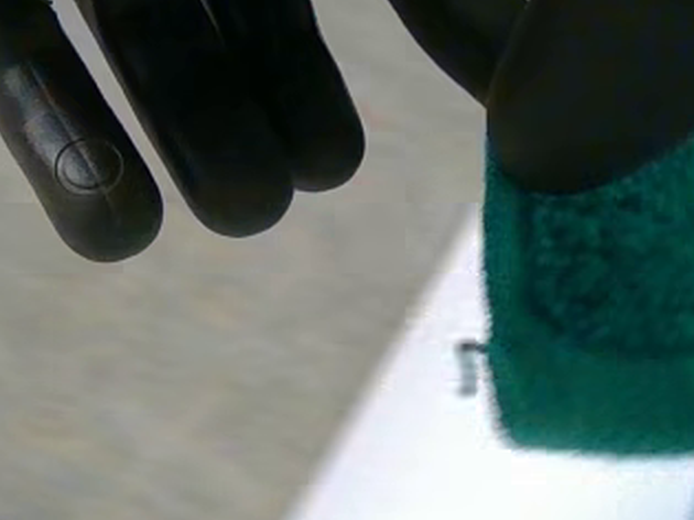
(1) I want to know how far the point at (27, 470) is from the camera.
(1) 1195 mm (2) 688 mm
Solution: 2
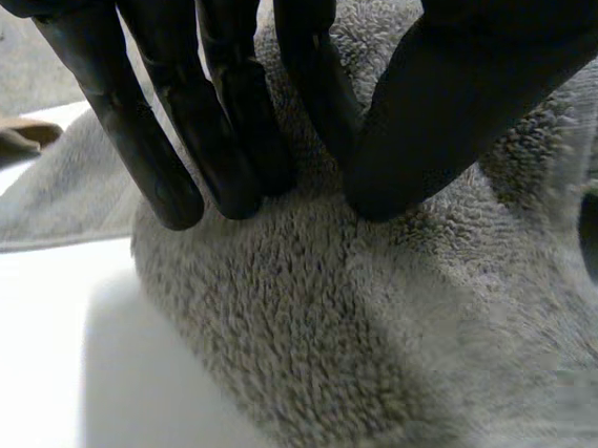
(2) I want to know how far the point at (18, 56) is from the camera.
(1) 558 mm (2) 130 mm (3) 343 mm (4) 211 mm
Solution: 1
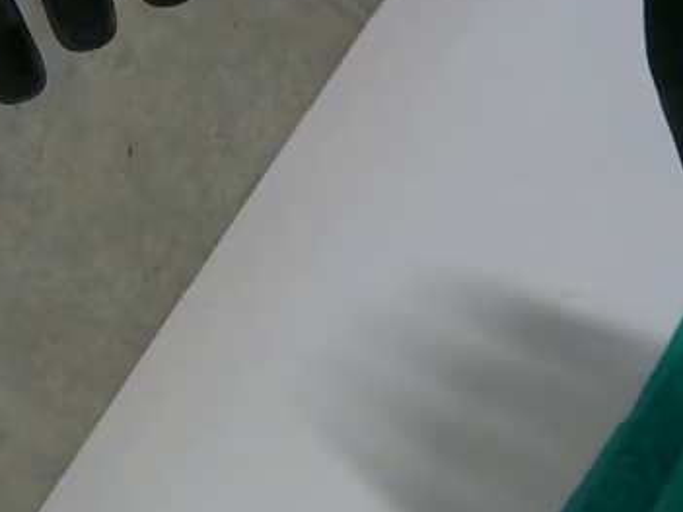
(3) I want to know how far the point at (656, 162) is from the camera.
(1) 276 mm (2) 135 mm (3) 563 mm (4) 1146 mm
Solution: 1
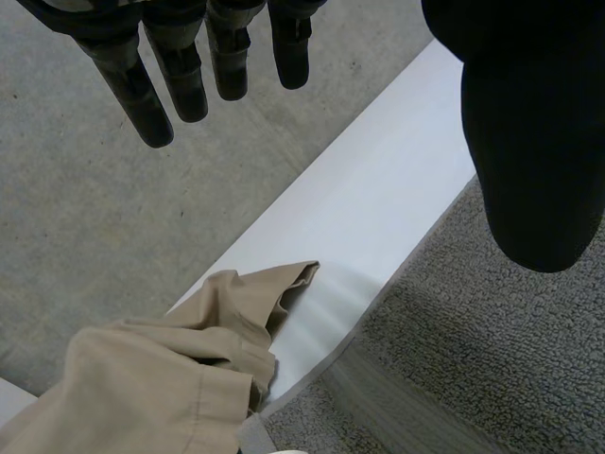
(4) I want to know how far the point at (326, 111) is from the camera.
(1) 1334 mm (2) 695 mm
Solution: 2
